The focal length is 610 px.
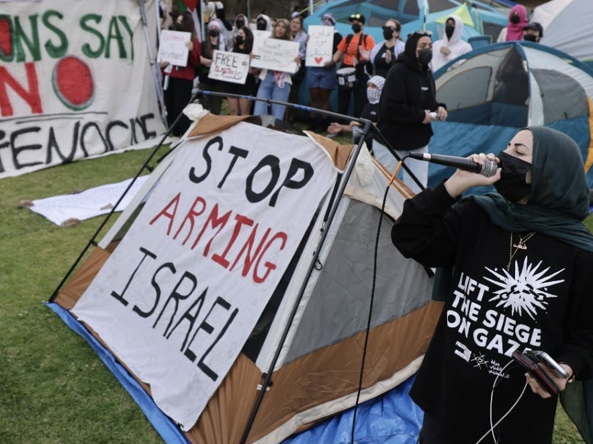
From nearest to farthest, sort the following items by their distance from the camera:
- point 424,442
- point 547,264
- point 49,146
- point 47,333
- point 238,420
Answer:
point 547,264 < point 424,442 < point 238,420 < point 47,333 < point 49,146

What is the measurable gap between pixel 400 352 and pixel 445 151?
11.7ft

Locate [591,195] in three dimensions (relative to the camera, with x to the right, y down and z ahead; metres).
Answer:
(3.21, -0.29, 6.68)

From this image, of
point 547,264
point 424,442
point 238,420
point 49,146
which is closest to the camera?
point 547,264

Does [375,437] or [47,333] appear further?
[47,333]

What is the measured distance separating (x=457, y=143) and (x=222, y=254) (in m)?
4.02

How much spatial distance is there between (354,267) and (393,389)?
0.81 m

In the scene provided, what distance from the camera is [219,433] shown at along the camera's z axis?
2885 millimetres

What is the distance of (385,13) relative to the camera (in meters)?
10.5

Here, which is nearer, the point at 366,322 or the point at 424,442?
the point at 424,442

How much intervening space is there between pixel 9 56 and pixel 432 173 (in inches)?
210

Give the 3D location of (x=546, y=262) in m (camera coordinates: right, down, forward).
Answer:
(0.76, 0.12, 1.88)

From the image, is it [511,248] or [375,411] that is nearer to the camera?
[511,248]

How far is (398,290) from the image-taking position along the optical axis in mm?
3448

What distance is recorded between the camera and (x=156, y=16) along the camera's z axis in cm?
904

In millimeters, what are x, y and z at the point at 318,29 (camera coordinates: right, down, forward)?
(328, -2845, 9013)

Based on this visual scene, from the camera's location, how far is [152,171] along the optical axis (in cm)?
403

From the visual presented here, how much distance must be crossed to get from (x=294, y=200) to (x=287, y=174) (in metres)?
0.16

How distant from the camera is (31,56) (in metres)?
7.75

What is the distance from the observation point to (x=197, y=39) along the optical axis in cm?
894

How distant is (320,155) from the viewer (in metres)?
3.14

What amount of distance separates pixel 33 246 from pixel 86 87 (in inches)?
142

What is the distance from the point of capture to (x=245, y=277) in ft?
10.3
